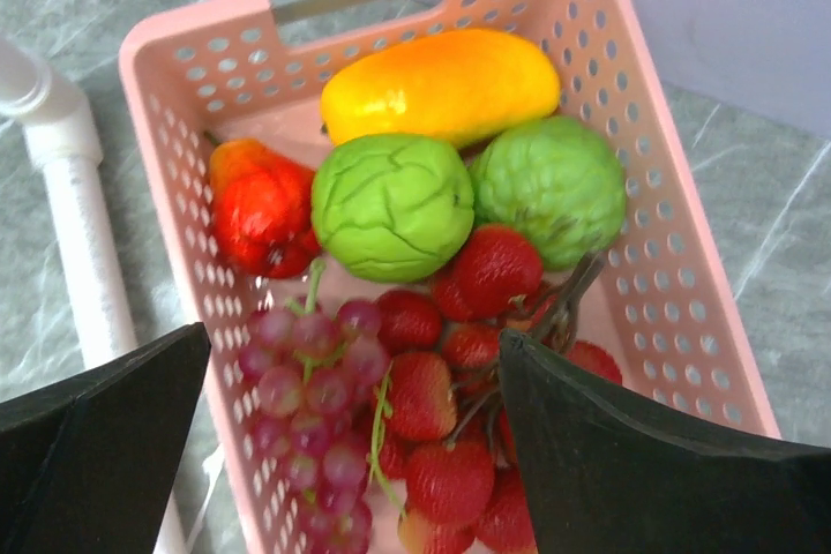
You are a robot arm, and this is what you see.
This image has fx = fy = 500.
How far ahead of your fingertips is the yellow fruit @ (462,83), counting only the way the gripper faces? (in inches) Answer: About 5.4 in, forward only.
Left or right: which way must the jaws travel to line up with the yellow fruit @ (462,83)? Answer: Easy: right.
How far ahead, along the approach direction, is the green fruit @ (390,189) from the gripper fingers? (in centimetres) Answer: It's 7.4 cm.
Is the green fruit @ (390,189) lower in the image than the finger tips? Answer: No.
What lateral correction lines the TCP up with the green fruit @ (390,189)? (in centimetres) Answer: It's 1.4 cm to the right.
